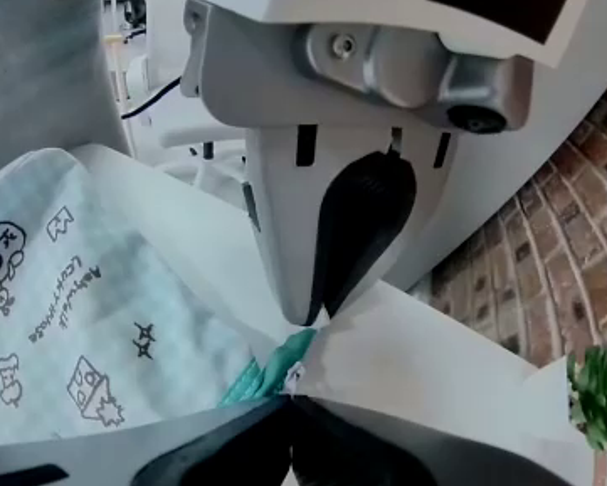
**camera to pixel (530,237) distance pls
Answer in inches. Tell me briefly.**
16.2 inches.

**Which is further into the scene, pixel (227,364) or pixel (390,333)? Tell me briefly.**
Pixel (390,333) is further.

**In the actual world, pixel (417,375) is how far from pixel (227,364)? Answer in inches. Tell me briefly.**
Around 4.5 inches.

**Is pixel (217,89) in front of pixel (424,120), as seen from the camera? True or false?**
true

**What is the distance between the camera and pixel (177,182)? Answer in inches. Tell me briefly.**
7.4 inches from the camera.

**Depth reading at pixel (417,375)? Answer in inches. Tell me briefly.**
It's 5.4 inches away.

**From pixel (390,333), how far is pixel (424,120)? Answer in inches. Tell me briefly.**
Just about 4.8 inches.

**Pixel (217,89) from pixel (530,237), distance? Answer in inches. Tell me briefly.**
23.1 inches or so.

